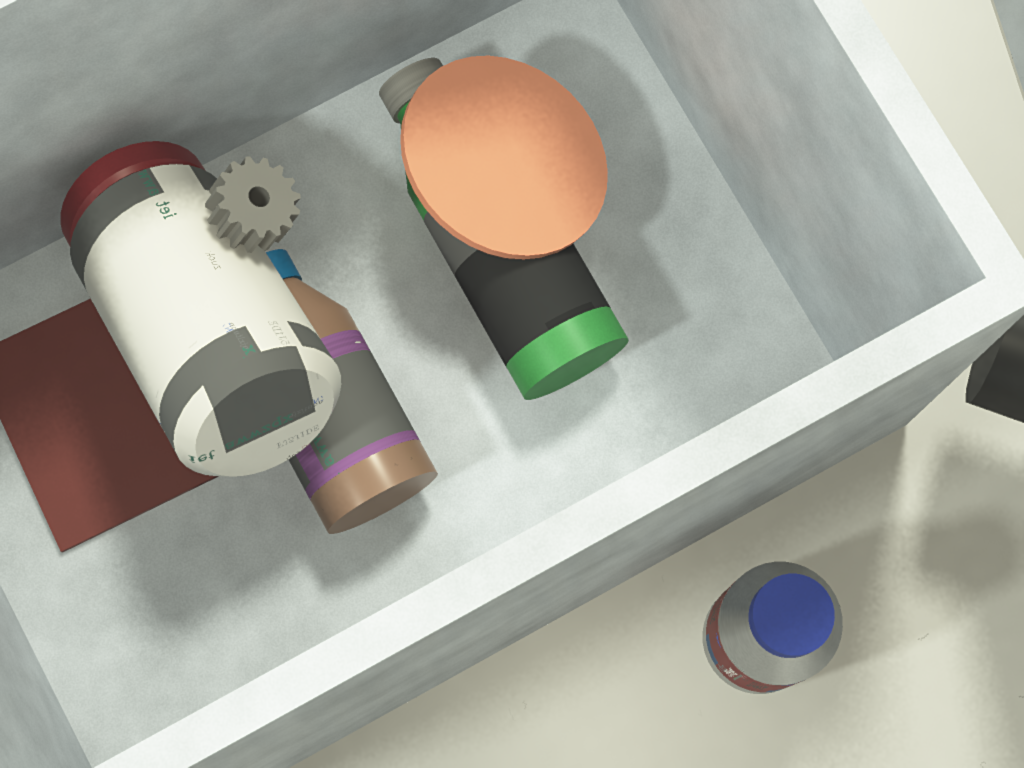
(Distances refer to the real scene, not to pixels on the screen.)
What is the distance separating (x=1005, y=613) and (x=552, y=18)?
323mm

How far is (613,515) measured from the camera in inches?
24.09

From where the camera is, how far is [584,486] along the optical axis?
83.3cm

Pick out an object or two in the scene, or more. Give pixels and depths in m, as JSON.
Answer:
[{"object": "gear", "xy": [252, 204], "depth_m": 0.743}, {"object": "coaster", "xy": [503, 157], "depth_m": 0.808}]

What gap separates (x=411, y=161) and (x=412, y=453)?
4.60 inches

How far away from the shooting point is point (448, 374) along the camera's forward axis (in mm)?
843

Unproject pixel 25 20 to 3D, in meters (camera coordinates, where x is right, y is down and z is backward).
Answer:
(-0.163, -0.122, -0.662)

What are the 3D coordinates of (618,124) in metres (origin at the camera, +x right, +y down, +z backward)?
(0.047, -0.114, -0.867)

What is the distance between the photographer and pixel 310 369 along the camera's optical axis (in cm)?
72.8

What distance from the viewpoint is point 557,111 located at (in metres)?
0.827

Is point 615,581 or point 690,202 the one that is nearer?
point 615,581

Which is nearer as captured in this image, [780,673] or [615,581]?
[780,673]

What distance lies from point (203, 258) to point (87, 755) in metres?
0.218

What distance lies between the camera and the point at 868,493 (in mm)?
836

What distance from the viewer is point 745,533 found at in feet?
2.731

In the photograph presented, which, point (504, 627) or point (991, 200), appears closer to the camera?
point (504, 627)

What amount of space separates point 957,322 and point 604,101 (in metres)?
0.283

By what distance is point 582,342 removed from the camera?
0.795 metres
